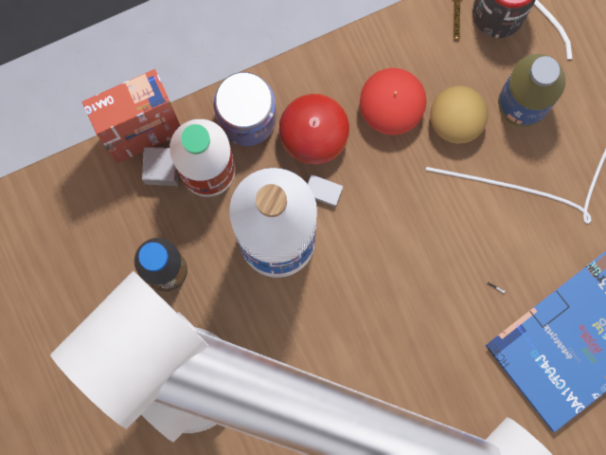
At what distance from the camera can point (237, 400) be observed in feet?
4.04

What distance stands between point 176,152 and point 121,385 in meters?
0.41

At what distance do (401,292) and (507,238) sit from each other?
0.14m

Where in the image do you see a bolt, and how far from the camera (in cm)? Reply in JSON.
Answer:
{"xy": [456, 20], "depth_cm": 169.3}

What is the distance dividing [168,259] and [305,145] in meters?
0.21

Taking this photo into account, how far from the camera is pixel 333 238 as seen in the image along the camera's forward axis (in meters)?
1.67

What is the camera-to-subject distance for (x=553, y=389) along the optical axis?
64.18 inches

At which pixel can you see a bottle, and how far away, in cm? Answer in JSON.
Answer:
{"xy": [160, 264], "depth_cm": 152.2}

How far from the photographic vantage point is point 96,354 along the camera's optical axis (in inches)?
46.38

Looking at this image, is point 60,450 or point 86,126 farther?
point 86,126

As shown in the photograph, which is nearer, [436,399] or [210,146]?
[210,146]

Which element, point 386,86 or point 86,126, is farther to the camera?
point 86,126

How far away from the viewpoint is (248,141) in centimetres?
165.2

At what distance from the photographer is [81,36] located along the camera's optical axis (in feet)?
8.08

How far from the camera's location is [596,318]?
5.382ft

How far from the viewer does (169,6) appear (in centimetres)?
246.8

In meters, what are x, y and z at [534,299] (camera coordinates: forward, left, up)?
(1.658, -0.269, -0.083)

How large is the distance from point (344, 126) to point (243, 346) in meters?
0.28

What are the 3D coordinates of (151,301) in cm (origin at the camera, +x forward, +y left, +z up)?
(118.3, 12.5, -6.2)
